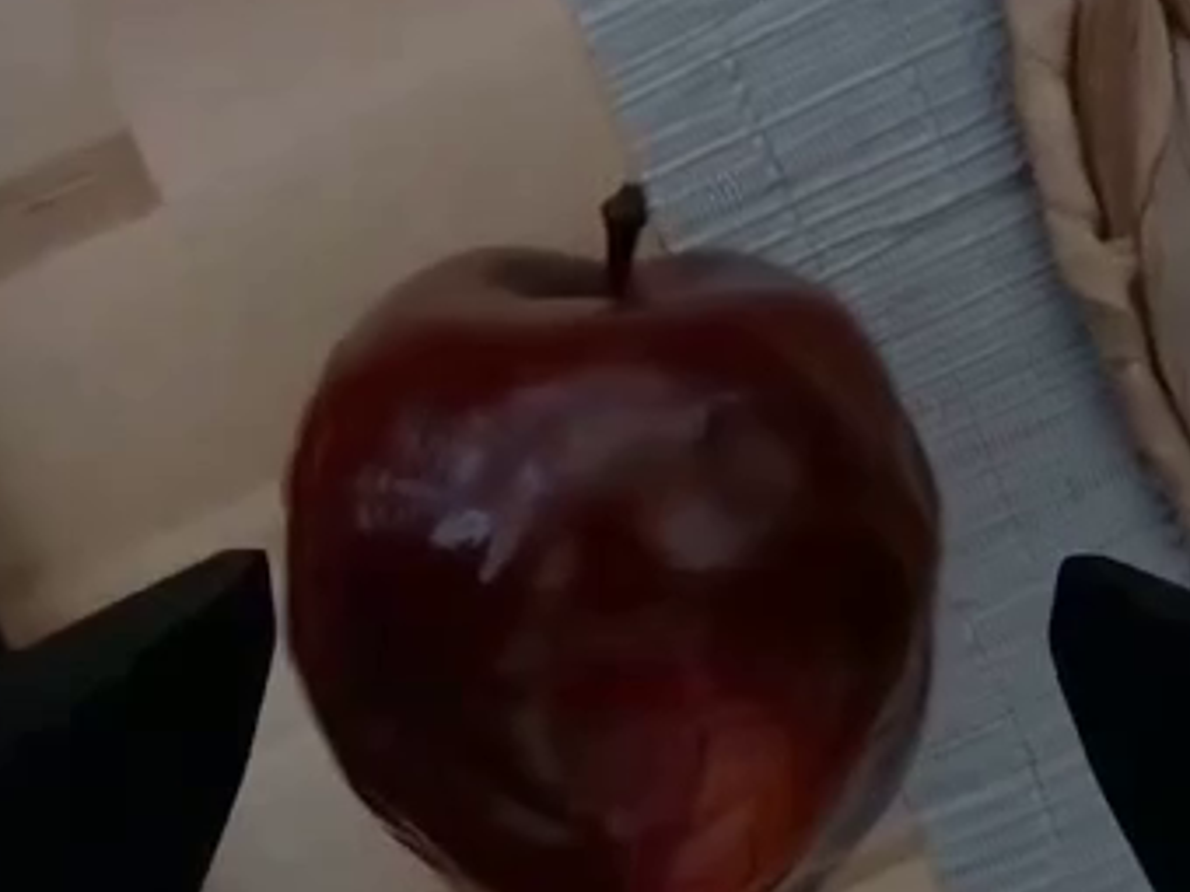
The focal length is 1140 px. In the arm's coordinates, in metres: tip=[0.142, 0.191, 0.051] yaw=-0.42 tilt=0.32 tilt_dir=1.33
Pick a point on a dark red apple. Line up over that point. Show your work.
Dark red apple: pixel (617, 508)
Spot straight below the gripper: (686, 617)
Offset right in the picture: about -0.006 m
Offset up in the picture: about 0.011 m
Picture right, in the arm's axes = (cos(yaw), sin(yaw)) = (cos(-0.42), sin(-0.42)) = (0.913, -0.408)
Picture up, in the arm's axes = (-sin(yaw), cos(yaw)) = (0.408, 0.913)
Move = offset right * picture right + offset up * picture up = -0.006 * (0.913, -0.408) + 0.011 * (0.408, 0.913) = (-0.001, 0.012) m
Goal = tip + move = (0.142, 0.191) + (-0.001, 0.012) = (0.141, 0.203) m
Length of the move = sqrt((-0.001)^2 + 0.012^2) = 0.012 m
Lined up before the move (within 0.02 m)? 0.012 < 0.02, so yes
